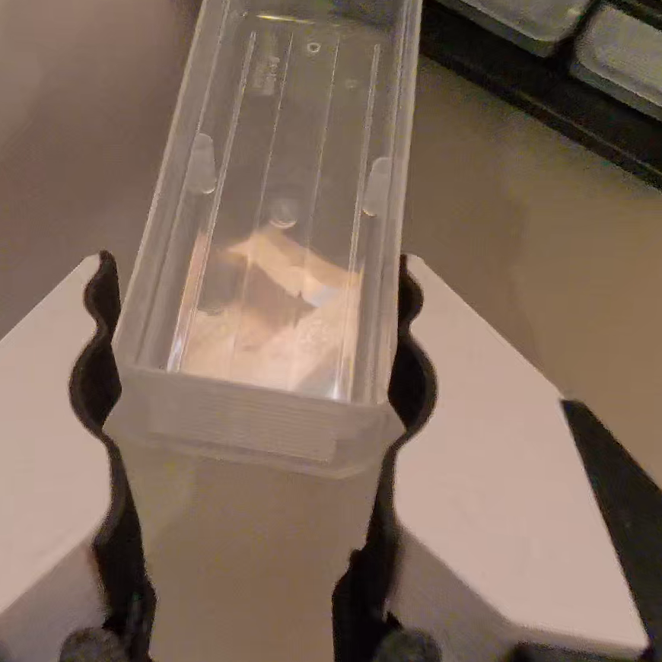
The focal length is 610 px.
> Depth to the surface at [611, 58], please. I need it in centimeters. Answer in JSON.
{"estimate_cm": 20.9}
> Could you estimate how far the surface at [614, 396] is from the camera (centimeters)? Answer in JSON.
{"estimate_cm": 24.5}
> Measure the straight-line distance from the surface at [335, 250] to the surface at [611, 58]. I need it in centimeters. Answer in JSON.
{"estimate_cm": 11.4}
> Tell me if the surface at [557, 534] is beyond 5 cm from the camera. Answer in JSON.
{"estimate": true}
